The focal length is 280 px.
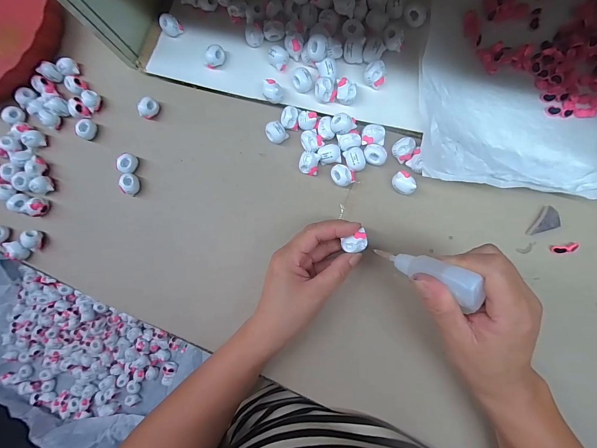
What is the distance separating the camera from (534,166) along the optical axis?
0.930 feet

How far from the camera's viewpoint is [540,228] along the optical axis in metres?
0.29

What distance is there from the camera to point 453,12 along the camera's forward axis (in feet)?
1.02

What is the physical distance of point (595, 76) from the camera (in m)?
0.28

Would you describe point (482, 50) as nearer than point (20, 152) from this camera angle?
Yes

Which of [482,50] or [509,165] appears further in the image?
[482,50]

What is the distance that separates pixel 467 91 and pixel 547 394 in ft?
0.94

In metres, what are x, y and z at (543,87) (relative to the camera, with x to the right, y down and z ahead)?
(0.255, -0.142, 0.296)

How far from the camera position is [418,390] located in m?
0.30

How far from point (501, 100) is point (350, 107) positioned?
0.514 feet

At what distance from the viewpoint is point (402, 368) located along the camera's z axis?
311mm

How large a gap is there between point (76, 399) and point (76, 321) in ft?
0.60

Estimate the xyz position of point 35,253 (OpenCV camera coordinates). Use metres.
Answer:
(-0.343, 0.038, 0.371)

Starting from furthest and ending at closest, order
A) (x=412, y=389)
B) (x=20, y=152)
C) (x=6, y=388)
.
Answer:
(x=6, y=388) > (x=20, y=152) > (x=412, y=389)

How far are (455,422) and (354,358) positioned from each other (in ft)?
0.36

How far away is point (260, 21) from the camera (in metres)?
0.34

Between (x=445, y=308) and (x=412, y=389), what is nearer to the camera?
(x=445, y=308)

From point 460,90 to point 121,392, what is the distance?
804mm

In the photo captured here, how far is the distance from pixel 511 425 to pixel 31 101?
64.1 centimetres

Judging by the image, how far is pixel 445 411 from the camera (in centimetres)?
28.7

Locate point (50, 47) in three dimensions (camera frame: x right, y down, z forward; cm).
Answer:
(-34.3, -24.3, 39.3)

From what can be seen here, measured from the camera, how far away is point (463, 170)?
26.9 centimetres

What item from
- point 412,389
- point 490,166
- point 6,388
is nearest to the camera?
point 490,166
